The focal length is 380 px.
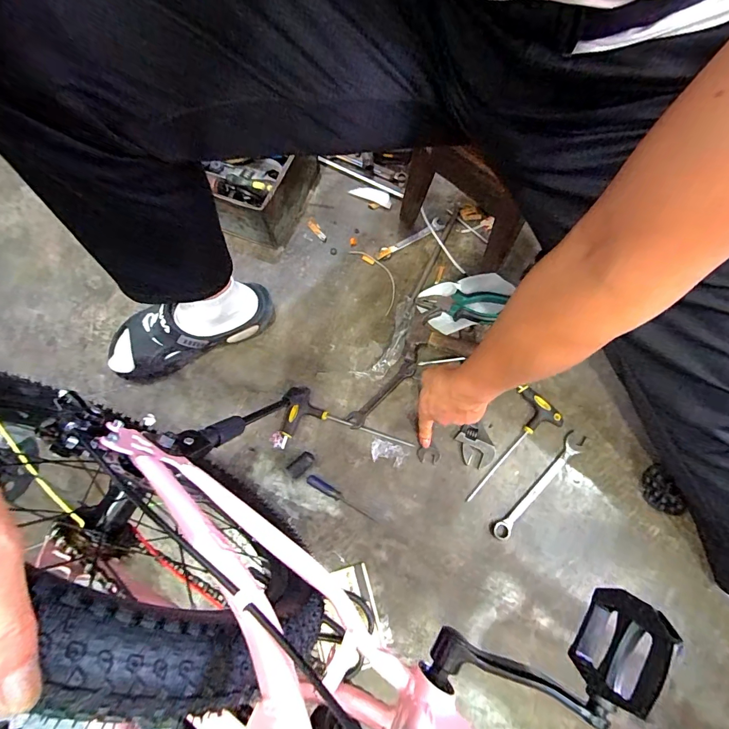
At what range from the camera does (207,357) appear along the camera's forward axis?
65.7 centimetres

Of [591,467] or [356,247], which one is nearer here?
[591,467]

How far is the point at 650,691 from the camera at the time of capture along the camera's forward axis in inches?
11.68

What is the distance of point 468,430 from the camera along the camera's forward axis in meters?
0.613

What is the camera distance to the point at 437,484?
60.0cm

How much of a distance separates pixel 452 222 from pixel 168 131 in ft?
1.862

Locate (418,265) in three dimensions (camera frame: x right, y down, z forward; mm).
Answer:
(101, -186, 716)

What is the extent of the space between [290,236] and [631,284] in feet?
2.025

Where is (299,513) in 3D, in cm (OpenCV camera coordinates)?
(-10.1, 23.1, 59.4)

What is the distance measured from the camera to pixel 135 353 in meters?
0.594

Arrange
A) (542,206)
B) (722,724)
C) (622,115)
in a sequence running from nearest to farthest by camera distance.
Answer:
(622,115) < (542,206) < (722,724)

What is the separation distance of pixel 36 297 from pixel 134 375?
0.272 metres

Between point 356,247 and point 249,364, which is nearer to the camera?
point 249,364

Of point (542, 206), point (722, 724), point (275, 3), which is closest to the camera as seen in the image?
point (275, 3)

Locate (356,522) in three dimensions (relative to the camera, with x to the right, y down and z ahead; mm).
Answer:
(-13, 242, 587)

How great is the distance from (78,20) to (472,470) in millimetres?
620

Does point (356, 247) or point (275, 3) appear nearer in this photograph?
point (275, 3)

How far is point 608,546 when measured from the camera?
0.574 meters

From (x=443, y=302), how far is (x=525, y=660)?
54.4 cm

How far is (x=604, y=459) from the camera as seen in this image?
611 millimetres

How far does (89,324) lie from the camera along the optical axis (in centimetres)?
67.9

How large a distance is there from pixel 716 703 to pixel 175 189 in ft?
3.001

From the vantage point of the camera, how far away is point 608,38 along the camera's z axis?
282 millimetres
